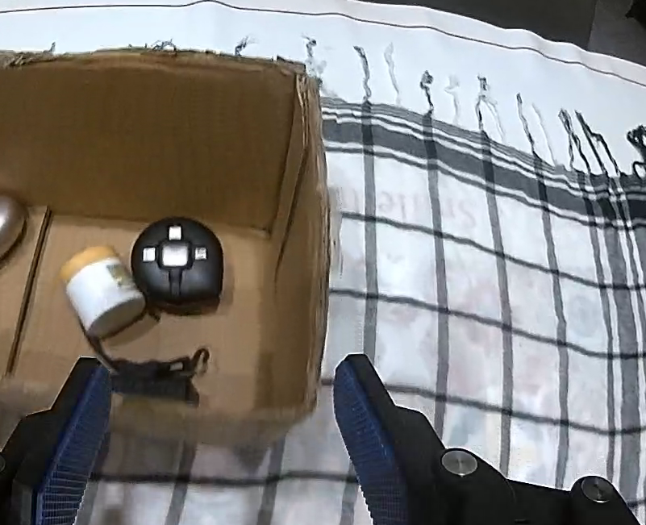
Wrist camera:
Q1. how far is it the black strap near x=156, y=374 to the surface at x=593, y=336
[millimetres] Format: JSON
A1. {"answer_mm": 314}

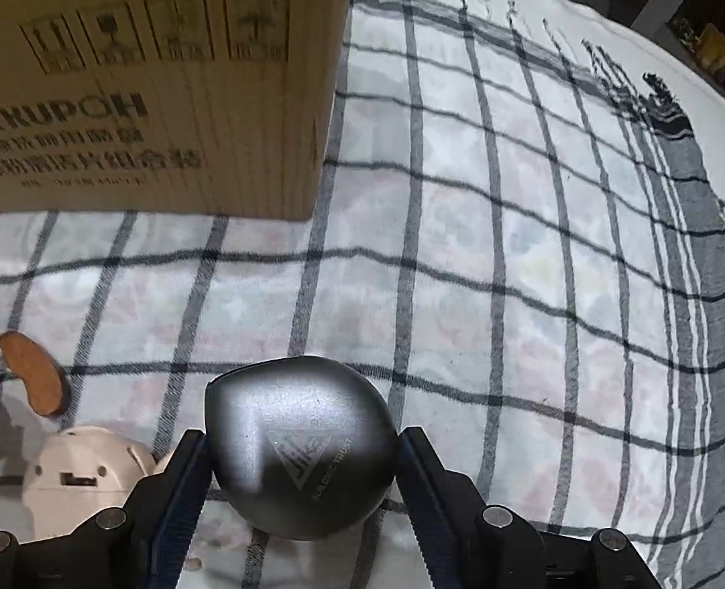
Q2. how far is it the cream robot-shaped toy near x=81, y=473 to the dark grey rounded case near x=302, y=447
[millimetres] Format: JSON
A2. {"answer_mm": 96}

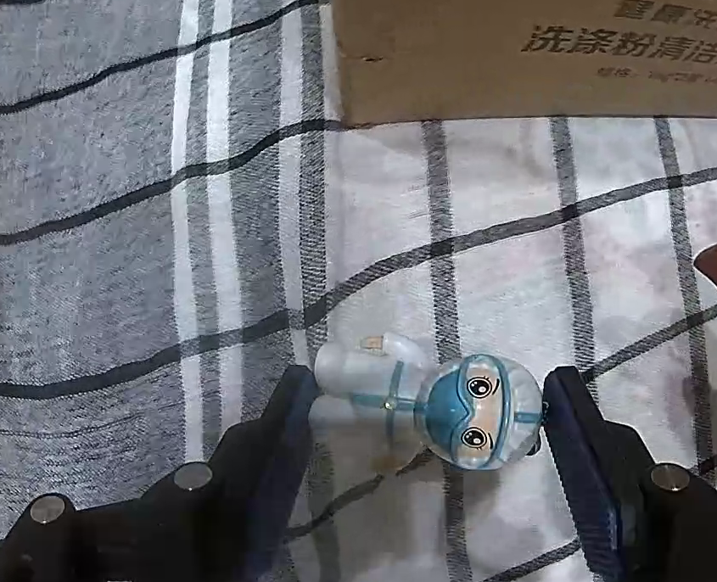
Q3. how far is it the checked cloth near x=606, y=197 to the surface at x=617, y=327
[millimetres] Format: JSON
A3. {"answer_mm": 49}

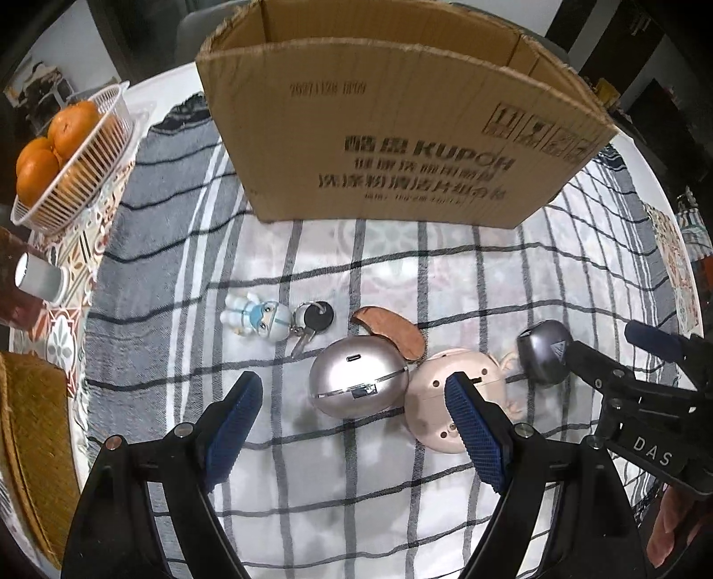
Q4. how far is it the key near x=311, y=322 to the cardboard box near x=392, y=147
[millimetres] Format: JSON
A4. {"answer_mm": 124}

